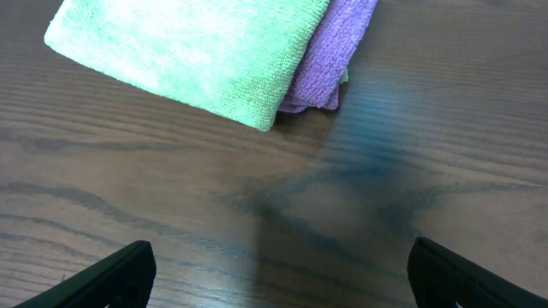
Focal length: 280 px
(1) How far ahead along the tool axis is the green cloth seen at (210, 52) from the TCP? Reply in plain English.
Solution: 9 centimetres more.
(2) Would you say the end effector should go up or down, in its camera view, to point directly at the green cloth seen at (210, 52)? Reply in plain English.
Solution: Should be up.
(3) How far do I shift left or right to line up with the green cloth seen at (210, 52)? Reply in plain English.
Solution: Looks like 4 centimetres to the left.
